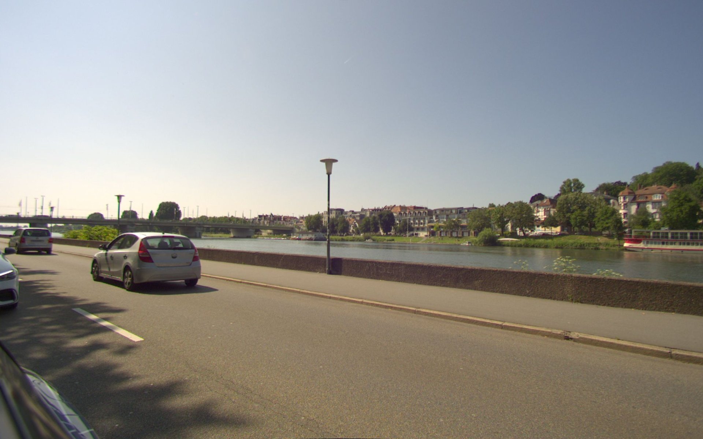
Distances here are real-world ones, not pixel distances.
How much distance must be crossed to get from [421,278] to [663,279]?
524cm

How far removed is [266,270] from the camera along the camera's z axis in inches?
562

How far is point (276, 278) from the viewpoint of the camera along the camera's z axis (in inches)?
460

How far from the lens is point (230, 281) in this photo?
11.5 m

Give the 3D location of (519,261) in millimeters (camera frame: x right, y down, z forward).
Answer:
(4647, 1124, 9766)

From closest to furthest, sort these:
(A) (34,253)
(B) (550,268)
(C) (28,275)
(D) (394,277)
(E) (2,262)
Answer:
(E) (2,262), (B) (550,268), (D) (394,277), (C) (28,275), (A) (34,253)

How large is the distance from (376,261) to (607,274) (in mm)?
6146

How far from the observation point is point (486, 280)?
922 cm

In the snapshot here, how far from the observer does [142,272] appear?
339 inches

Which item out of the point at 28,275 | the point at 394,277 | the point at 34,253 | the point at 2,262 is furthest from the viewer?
the point at 34,253

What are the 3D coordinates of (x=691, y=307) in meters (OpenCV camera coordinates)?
(6.38, 1.61, 6.75)

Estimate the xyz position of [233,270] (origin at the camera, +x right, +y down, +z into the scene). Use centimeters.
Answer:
(-439, 199, 1425)

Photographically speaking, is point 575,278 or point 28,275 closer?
point 575,278

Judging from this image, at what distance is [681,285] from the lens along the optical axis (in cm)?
685

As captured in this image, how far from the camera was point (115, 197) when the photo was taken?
26.7 m

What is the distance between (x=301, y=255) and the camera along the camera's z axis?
46.7 ft

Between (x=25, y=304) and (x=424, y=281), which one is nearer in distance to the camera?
(x=25, y=304)

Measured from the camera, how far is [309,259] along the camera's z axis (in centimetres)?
1344

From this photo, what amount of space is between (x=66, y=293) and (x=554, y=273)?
1150 cm

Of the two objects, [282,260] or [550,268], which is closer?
[550,268]

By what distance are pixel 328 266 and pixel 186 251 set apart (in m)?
4.66

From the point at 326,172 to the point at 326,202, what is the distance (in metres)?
1.02

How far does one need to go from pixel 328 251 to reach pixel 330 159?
3.08 metres
